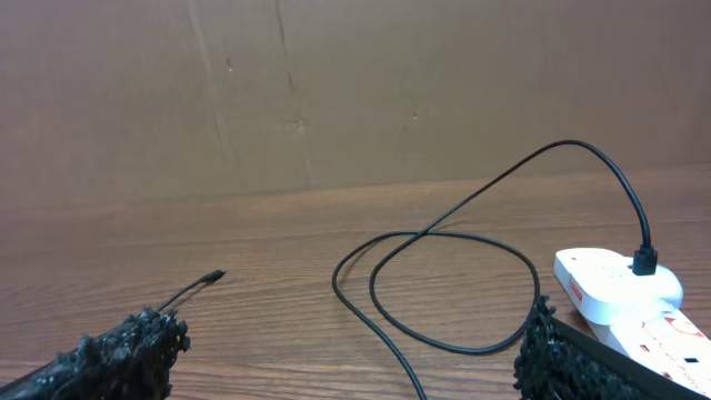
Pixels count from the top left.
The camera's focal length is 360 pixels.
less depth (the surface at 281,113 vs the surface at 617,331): The surface at 617,331
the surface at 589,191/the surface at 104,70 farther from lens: The surface at 104,70
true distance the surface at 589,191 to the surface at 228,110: 23 inches
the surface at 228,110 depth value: 24 inches
